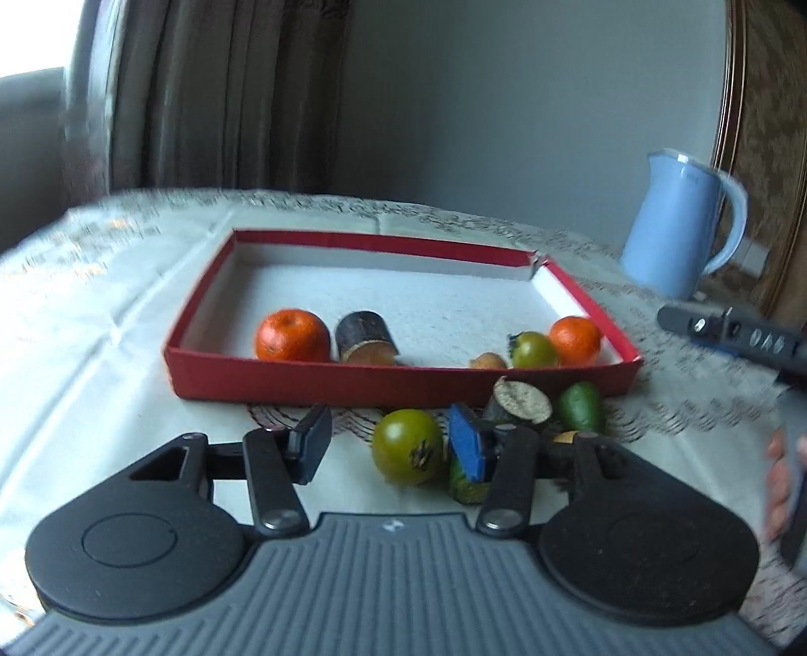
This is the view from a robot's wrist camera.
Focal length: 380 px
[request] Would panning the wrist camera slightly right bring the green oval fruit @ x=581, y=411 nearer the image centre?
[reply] yes
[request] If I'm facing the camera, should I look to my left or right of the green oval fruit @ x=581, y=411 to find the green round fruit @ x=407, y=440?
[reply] right
